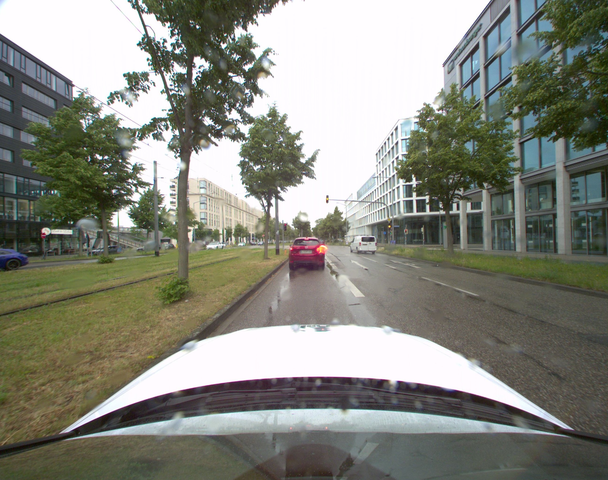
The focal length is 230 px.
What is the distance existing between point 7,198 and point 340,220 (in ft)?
211

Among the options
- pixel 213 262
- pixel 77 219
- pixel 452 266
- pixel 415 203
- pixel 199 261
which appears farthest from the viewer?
pixel 415 203

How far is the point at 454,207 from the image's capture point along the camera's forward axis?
4828 centimetres

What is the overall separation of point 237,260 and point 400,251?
14.5m

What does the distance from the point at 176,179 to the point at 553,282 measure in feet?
36.4

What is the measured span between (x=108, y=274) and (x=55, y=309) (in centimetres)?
619

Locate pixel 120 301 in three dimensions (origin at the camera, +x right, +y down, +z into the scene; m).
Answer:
(-4.56, 1.52, 5.53)

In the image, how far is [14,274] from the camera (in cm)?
1084

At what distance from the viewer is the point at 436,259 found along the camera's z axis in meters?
14.1

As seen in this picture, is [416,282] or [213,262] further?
[213,262]

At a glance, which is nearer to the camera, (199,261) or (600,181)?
(199,261)

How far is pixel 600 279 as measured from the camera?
711 cm

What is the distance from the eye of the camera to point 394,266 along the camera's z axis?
1245 cm

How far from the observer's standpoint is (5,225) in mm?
29124

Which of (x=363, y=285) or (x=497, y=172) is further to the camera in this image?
(x=497, y=172)

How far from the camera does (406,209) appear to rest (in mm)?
50772

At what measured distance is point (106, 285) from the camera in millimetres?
7436

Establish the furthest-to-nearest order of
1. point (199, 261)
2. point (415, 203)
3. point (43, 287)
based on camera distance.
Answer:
point (415, 203) → point (199, 261) → point (43, 287)

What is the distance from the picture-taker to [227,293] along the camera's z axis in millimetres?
5882

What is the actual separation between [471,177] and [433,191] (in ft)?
17.6

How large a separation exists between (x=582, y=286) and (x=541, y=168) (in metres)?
20.1

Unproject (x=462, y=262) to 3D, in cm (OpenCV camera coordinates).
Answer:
(804, 121, 1182)

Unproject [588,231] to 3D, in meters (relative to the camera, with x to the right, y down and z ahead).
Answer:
(22.48, -0.55, 18.25)
